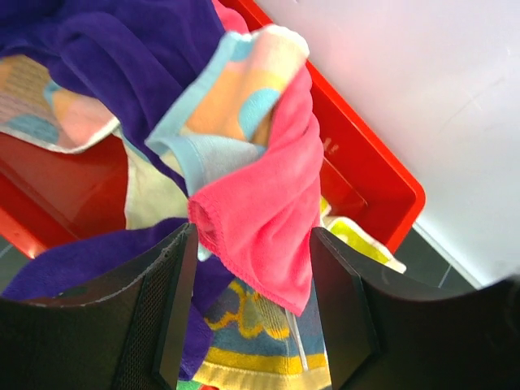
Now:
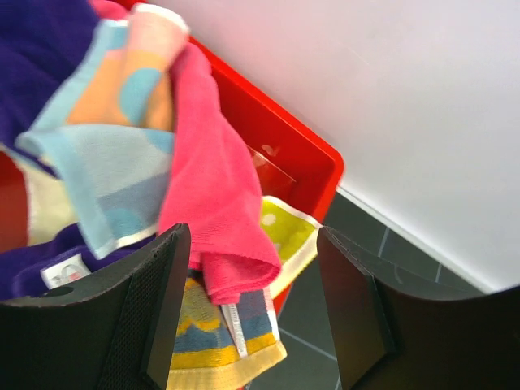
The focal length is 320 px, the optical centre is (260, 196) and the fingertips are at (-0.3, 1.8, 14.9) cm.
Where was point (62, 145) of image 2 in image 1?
[189, 151]
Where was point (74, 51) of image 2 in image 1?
[198, 58]
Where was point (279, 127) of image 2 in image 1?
[366, 151]
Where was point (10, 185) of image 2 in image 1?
[115, 167]
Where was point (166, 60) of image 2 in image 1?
[286, 83]
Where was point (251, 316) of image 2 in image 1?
[310, 333]
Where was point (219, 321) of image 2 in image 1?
[289, 331]
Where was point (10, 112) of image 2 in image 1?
[140, 110]
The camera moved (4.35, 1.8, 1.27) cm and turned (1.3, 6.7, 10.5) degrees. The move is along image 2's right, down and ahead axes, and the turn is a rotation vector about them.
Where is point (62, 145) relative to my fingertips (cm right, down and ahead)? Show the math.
Match in image 1: (189, 151)
Lens distortion: small
Without the rotation = (189, 151) rotated by (-1.3, -6.7, -10.5) degrees = (142, 175)
Disparity in x = 142 - 62 = 80 px
Pixels from centre = 142 - 260 = -118 px
Depth = (focal length · move right - pixels from centre · move ahead) / disparity = (320 · 4.35 - (-118) · 1.27) / 80 = (1392 - (-149.86)) / 80 = 1541.86 / 80 = 19.3 cm
Right of the camera = (x - centre x) · depth / focal length = (62 - 260) · 19.3 / 320 = -11.9 cm
Down from the camera = (y - centre y) · depth / focal length = (145 - 196) · 19.3 / 320 = -3.1 cm
From the fingertips = (right, down, depth) - fingertips = (-11.9, -3.1, 19.3) - (-0.3, 1.8, 14.9) = (-11.6, -4.9, 4.4) cm
Between the fingers? no
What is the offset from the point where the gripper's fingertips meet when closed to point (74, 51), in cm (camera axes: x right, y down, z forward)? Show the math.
Match in image 1: (198, 58)
Lens distortion: small
Without the rotation = (198, 58) rotated by (-1.3, -6.7, -10.5) degrees = (135, 79)
Disparity in x = 135 - 74 = 61 px
Pixels from centre = 135 - 260 = -125 px
Depth = (focal length · move right - pixels from centre · move ahead) / disparity = (320 · 4.35 - (-125) · 1.27) / 61 = (1392 - (-158.75)) / 61 = 1550.75 / 61 = 25.4 cm
Right of the camera ≈ -15.0 cm
Down from the camera ≈ -11.7 cm
From the fingertips = (right, down, depth) - fingertips = (-15.0, -11.7, 25.4) - (-0.3, 1.8, 14.9) = (-14.7, -13.5, 10.5) cm
Between the fingers? no
